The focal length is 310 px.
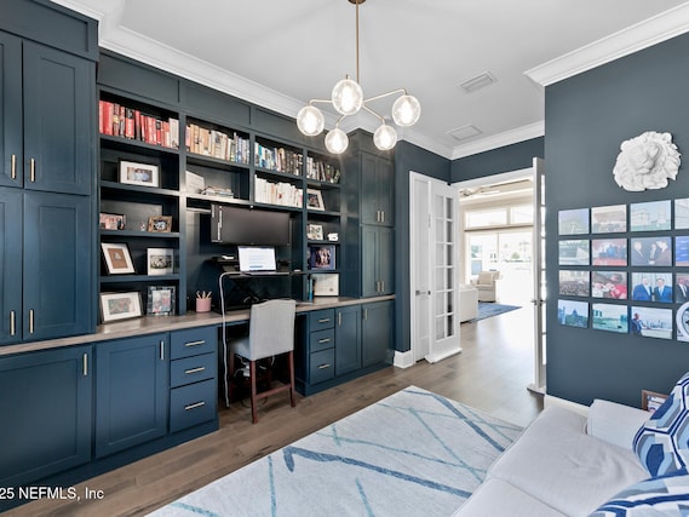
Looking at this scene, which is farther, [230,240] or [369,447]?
[230,240]

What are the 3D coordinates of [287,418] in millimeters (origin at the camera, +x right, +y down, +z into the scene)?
(-468, 1332, 2609)

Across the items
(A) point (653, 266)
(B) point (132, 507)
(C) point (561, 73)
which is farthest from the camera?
(C) point (561, 73)

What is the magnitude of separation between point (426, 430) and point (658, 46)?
10.5 ft

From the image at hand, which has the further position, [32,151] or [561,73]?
[561,73]

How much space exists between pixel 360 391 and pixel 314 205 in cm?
210

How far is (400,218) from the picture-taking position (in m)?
3.85

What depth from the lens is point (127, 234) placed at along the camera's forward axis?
2.30m

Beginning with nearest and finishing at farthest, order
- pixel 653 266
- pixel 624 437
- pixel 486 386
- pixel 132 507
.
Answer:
pixel 624 437 → pixel 132 507 → pixel 653 266 → pixel 486 386

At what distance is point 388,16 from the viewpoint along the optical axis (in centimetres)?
204

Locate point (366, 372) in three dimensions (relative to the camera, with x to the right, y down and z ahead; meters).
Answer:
(0.26, 1.30, 3.54)

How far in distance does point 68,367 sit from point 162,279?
0.81 meters

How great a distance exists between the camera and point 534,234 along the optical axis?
9.68ft

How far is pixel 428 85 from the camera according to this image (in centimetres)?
283

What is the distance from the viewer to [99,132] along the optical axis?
2.25 m

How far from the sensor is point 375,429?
237 centimetres

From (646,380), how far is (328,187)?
332cm

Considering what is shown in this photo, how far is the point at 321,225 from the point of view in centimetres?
384

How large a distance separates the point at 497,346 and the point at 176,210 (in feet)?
14.7

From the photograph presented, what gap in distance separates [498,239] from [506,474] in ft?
31.2

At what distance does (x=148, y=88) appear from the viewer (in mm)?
2436

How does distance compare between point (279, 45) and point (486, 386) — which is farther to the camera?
point (486, 386)

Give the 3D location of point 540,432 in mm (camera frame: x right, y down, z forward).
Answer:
(977, 865, 1504)
